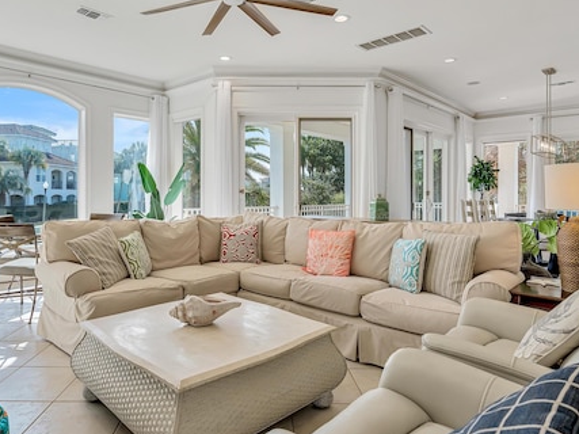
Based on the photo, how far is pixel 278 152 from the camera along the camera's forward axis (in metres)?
6.12

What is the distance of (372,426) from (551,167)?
84.6 inches

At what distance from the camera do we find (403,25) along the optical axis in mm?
4117

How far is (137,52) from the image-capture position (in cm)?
470

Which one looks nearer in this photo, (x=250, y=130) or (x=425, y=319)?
(x=425, y=319)

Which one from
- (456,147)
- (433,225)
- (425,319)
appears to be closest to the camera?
(425,319)

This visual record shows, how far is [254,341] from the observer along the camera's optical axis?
1981mm

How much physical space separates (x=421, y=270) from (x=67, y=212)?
4856 mm

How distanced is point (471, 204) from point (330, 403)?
5153 millimetres

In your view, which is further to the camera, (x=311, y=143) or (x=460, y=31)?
(x=311, y=143)

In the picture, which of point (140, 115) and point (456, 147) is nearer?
point (140, 115)

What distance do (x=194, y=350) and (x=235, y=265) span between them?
199cm

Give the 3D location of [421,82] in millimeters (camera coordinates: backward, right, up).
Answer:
(-6316, 2017, 2119)

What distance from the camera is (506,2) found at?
3648 mm

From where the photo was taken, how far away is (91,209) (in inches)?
222

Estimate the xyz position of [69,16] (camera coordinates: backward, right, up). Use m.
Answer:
(-3.61, -2.18, 1.99)

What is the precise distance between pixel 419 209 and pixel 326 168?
2413 millimetres

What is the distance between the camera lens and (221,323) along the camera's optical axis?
2223 millimetres

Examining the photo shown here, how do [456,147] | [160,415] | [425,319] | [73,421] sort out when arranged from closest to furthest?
[160,415], [73,421], [425,319], [456,147]

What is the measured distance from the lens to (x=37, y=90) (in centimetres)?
496

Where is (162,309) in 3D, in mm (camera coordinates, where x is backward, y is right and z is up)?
(-2441, -799, -572)

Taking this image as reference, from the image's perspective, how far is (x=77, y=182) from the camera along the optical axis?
553cm

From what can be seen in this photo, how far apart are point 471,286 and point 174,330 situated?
1.80 meters
